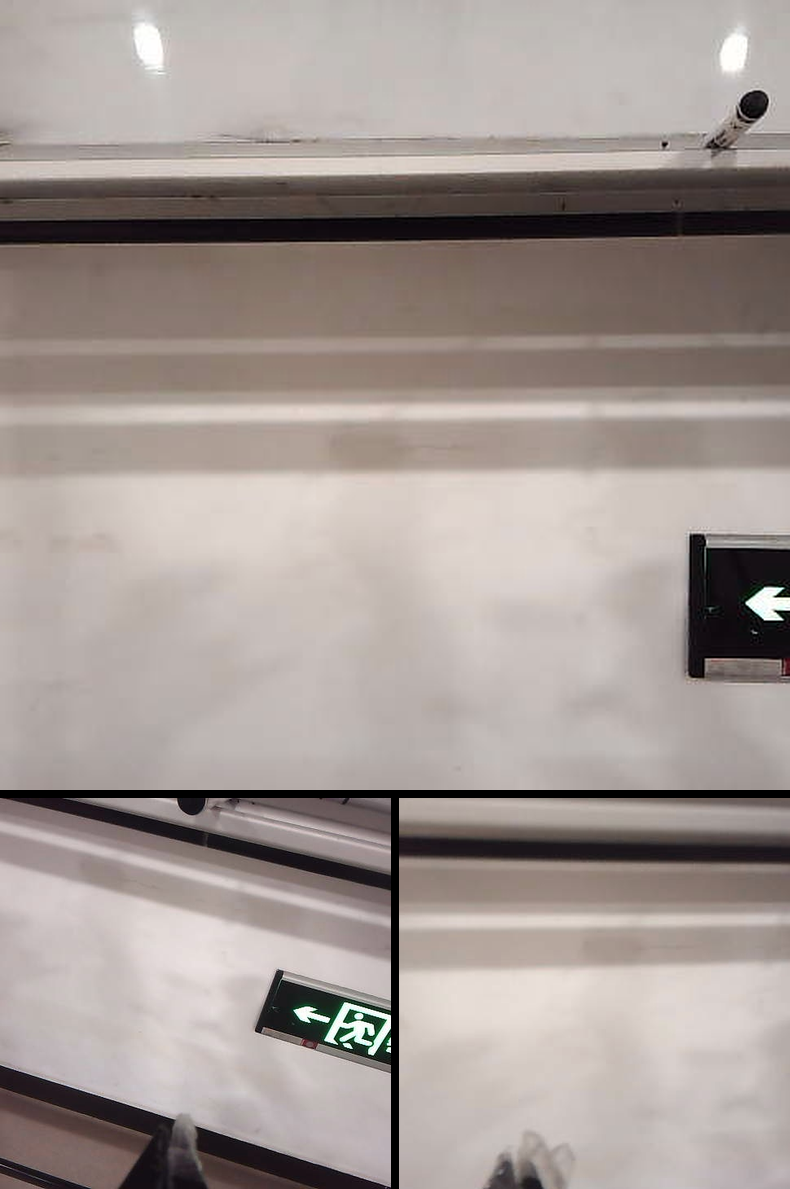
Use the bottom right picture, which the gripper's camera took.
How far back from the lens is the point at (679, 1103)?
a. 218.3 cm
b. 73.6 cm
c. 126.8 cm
b
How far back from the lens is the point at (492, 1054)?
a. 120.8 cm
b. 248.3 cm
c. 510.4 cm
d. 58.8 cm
d
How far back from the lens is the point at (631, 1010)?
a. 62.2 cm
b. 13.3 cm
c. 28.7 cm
a
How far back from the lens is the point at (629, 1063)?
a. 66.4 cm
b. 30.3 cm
a
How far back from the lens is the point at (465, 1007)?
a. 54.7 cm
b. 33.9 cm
a
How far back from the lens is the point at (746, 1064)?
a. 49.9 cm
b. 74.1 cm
b
